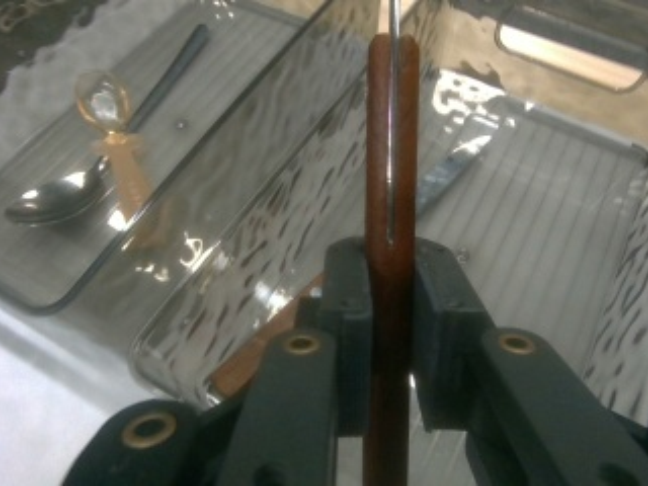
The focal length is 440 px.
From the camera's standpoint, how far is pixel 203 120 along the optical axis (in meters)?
0.280

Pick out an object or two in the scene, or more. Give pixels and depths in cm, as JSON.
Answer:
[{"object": "metal spoon", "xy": [47, 199], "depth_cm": 23.1}, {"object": "amber plastic spoon", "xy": [114, 130], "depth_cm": 27.0}, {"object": "knife", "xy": [389, 152], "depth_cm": 8.3}]

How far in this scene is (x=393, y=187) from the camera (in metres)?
0.082

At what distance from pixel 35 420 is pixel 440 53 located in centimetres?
29.9

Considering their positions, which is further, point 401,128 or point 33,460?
point 33,460

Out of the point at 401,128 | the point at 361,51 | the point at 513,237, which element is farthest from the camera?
the point at 361,51

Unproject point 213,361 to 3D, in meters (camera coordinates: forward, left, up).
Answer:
(0.189, 0.046, -0.050)

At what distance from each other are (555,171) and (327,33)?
15.5 cm

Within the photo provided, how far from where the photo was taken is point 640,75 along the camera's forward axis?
0.232m

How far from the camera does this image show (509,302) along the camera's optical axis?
219 millimetres

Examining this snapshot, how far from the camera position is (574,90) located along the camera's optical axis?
0.848 feet

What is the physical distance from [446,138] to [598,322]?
0.134 m

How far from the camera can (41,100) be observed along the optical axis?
0.270 m

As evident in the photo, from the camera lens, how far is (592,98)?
25.7cm

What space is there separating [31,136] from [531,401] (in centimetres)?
31.2

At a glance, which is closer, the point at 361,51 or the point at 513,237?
the point at 513,237

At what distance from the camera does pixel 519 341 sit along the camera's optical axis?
0.212ft

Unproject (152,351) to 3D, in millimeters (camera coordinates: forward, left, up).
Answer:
(140, 53, -34)
